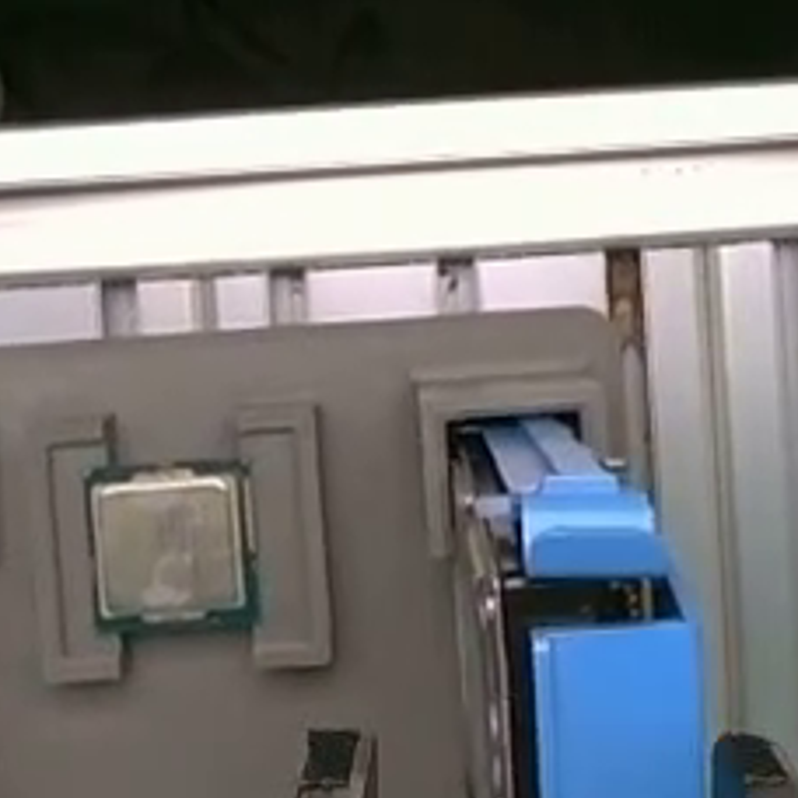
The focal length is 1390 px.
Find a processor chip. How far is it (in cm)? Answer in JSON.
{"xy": [173, 568], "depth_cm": 30.7}
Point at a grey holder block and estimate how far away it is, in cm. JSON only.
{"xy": [274, 432], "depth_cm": 31.1}
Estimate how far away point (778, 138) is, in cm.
33.0
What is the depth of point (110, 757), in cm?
31.9
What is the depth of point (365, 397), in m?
0.320
